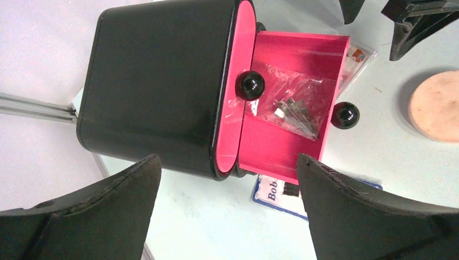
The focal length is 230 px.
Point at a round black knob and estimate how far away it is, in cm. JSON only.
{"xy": [346, 113], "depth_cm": 24.8}
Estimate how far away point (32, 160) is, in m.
0.462
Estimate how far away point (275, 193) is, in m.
0.361
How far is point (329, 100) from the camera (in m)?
0.269
